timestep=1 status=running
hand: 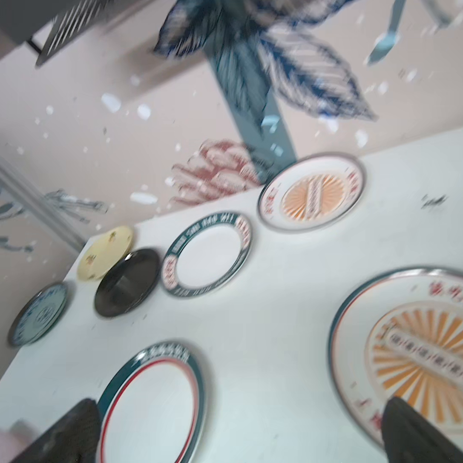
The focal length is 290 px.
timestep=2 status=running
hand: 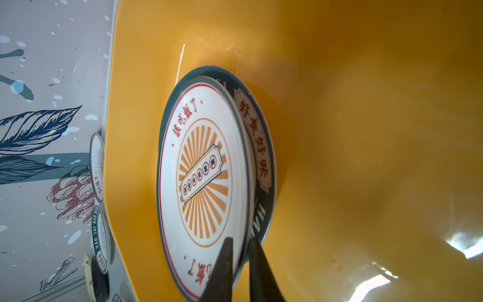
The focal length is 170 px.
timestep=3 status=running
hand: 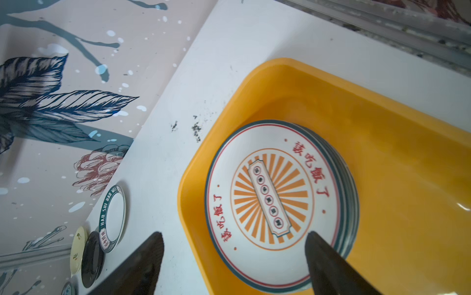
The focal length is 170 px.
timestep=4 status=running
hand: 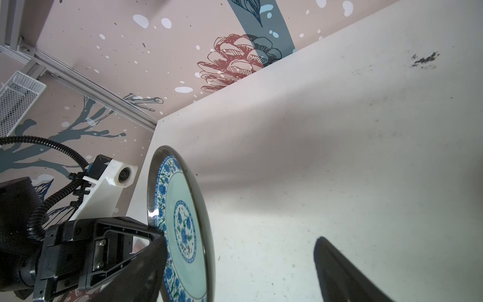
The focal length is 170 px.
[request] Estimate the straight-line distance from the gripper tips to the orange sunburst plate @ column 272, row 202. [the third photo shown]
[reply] 0.115 metres.
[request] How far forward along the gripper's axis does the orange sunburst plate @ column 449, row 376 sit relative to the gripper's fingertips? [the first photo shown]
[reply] 0.116 metres.
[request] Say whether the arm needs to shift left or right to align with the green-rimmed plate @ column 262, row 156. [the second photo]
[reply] Right.
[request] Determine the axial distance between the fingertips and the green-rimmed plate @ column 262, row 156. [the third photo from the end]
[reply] 0.038 metres.
